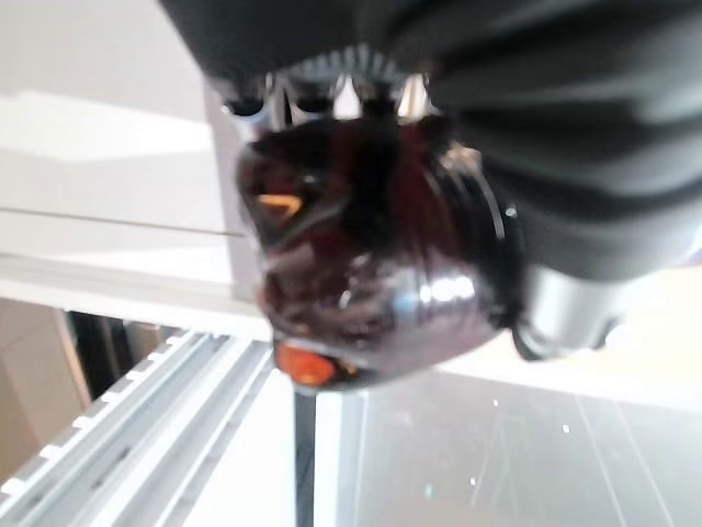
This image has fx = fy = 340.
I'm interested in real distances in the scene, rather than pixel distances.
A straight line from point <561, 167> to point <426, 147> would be 0.040 m long.
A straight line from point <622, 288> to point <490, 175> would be 0.032 m long.
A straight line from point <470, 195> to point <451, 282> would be 0.022 m long.
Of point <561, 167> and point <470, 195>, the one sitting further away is point <470, 195>.
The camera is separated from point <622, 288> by 0.063 m.
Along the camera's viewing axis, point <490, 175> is 0.062 m out.
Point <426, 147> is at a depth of 0.085 m.
